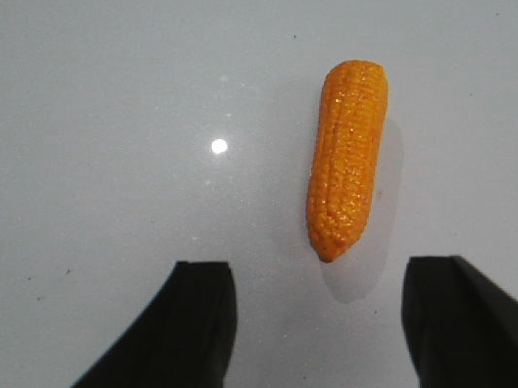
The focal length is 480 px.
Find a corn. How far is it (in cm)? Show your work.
Pixel: (353, 106)
Opposite edges: (331, 260), (359, 60)
Size in pixels = √((359 - 331)² + (260 - 60)²) = 202 px
Real size ≈ 12.8 cm
Depth = focal length × real size / size in pixels = 480 × 12.8 / 202 = 30.4 cm
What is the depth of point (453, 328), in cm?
8.9
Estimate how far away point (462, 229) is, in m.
0.300
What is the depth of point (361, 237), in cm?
30.1
